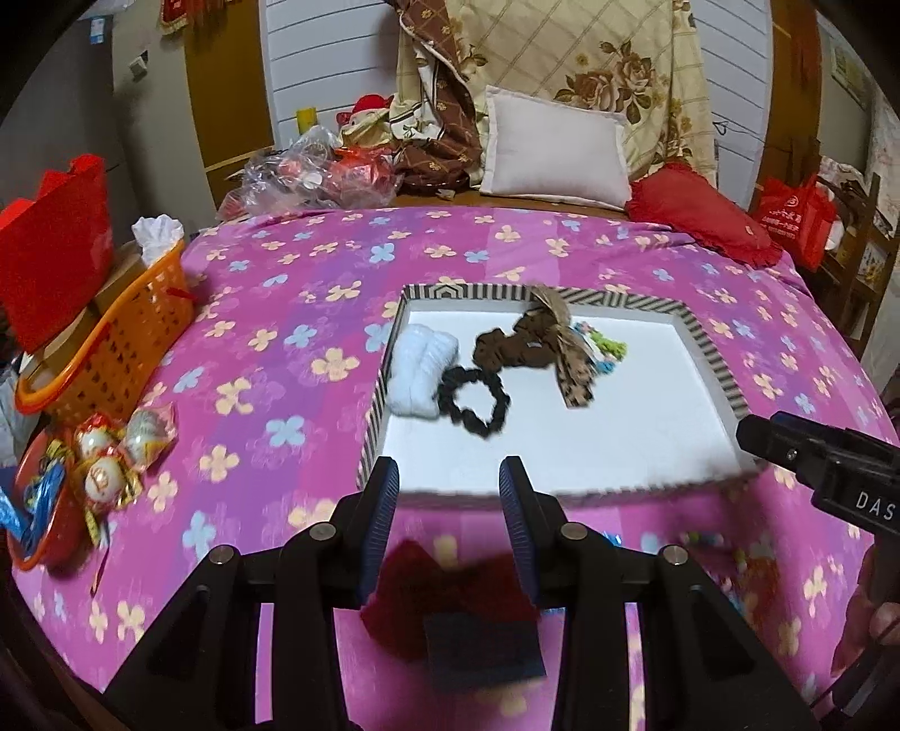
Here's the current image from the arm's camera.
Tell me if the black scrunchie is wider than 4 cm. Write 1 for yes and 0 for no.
1
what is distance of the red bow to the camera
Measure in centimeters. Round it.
18
